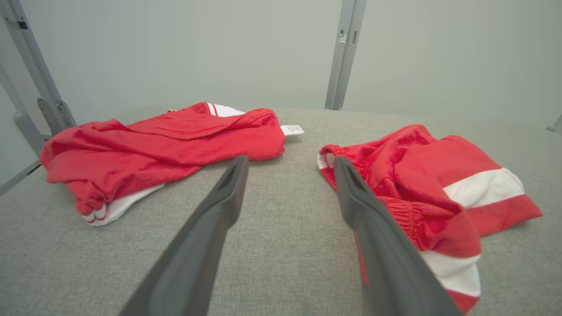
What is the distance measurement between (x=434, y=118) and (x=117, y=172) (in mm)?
572

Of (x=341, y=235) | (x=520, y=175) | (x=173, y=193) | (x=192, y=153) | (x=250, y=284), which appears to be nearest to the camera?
(x=250, y=284)

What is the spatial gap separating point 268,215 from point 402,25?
29.17 inches

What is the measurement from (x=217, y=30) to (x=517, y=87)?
110.3cm

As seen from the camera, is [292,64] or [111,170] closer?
[111,170]

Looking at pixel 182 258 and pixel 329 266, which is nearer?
pixel 182 258

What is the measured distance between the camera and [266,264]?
18.1 cm

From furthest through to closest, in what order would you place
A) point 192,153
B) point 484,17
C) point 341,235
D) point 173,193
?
point 484,17, point 192,153, point 173,193, point 341,235

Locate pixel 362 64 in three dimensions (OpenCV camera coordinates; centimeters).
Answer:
(27.5, -29.2, 71.9)

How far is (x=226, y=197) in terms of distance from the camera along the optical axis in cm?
7.9

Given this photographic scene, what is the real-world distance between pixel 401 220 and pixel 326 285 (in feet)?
0.27

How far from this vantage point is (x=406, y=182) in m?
0.19

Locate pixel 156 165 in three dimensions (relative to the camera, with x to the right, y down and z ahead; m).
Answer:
(-0.147, 0.018, 0.249)

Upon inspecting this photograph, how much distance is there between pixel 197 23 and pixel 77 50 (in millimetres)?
419

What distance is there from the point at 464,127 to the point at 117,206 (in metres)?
0.59

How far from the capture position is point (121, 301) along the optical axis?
153 mm

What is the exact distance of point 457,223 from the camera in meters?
0.13

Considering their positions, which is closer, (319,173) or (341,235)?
(341,235)

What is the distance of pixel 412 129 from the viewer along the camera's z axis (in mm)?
301

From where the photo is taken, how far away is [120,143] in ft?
0.78

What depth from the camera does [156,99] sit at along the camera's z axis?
30.06 inches

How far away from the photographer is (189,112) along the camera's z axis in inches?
14.08

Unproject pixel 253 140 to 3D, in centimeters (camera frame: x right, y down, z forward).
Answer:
(-3.8, -1.4, 28.7)
